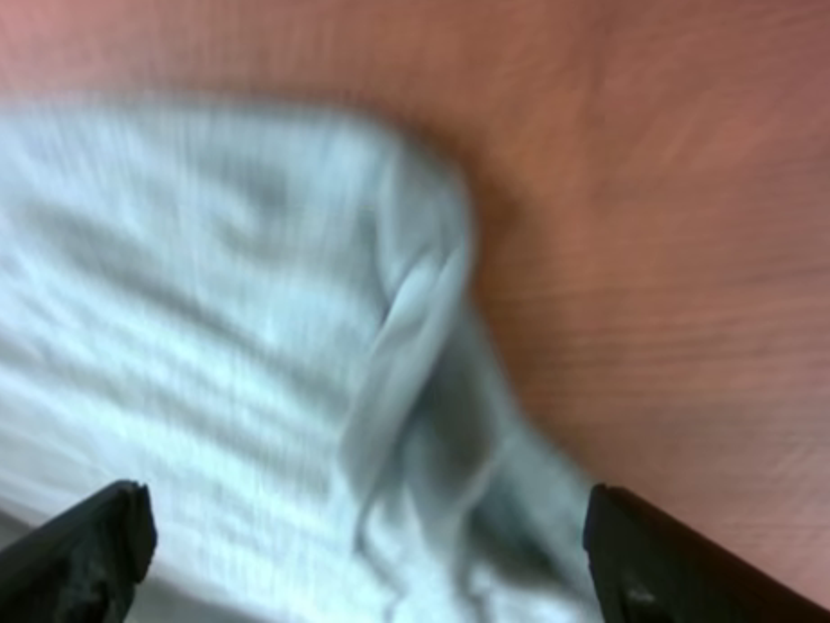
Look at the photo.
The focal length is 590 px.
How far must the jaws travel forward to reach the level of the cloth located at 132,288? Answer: ~7.9 cm
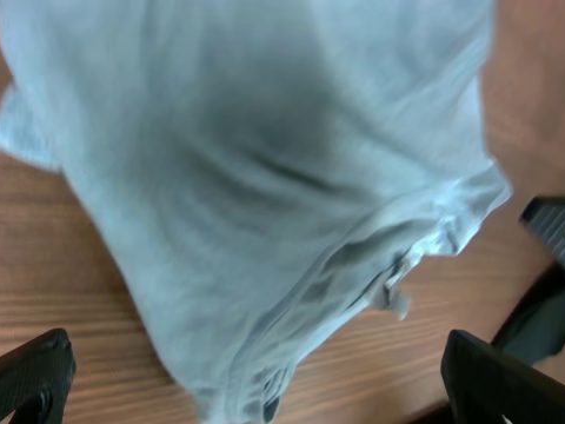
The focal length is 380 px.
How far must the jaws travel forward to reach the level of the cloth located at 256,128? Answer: ~8.3 cm
